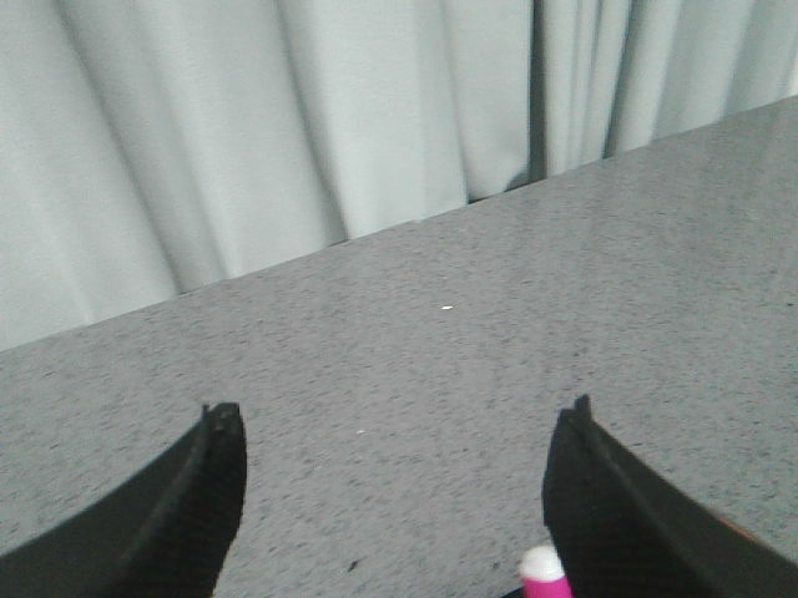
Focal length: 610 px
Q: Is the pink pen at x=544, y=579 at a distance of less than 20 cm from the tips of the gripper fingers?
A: Yes.
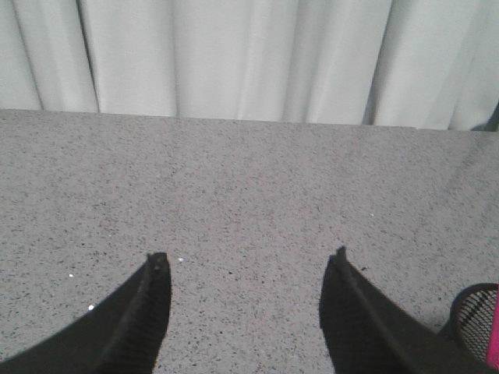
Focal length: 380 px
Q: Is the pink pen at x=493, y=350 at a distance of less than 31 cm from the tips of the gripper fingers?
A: Yes.
